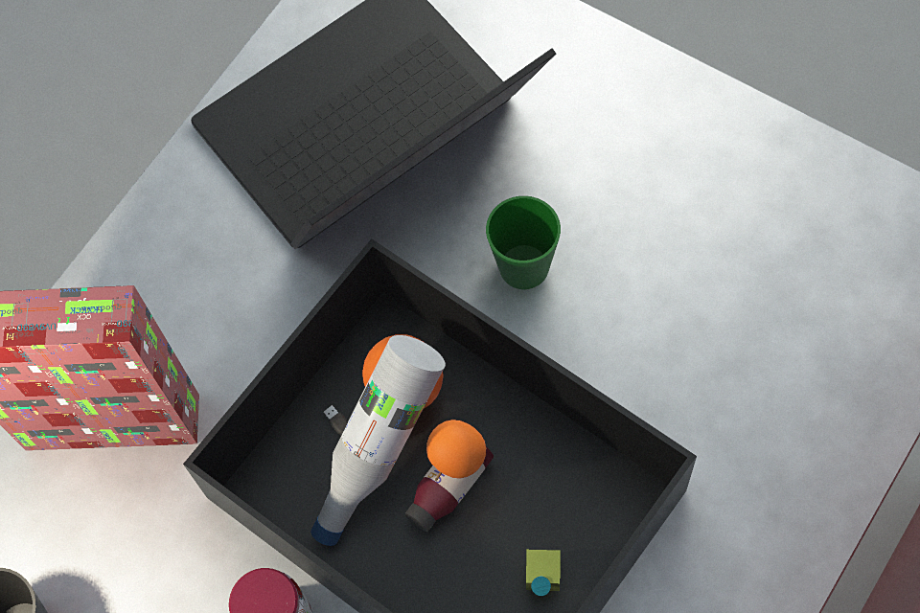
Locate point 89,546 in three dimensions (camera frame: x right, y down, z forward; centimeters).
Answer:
(-38.5, 25.0, 161.6)

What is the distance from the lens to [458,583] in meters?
1.58

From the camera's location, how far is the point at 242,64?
1837 millimetres

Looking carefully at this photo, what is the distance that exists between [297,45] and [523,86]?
0.902 ft

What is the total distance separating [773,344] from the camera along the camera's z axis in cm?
166.7

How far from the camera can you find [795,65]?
2800mm

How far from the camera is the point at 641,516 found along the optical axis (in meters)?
1.60

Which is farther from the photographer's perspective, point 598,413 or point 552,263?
point 552,263

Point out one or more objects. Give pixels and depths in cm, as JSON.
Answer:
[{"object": "box", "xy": [90, 372], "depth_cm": 145.0}, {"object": "bottle", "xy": [378, 430], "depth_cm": 150.8}]

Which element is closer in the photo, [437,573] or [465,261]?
[437,573]

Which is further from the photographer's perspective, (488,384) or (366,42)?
(366,42)

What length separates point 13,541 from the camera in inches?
63.85

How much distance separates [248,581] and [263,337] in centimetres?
31.5

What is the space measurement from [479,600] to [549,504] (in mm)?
123

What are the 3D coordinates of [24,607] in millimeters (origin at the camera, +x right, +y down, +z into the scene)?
(-445, 308, 1590)

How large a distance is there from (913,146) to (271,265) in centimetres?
143.3

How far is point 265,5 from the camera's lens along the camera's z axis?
2907 mm

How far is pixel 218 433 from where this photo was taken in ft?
5.03
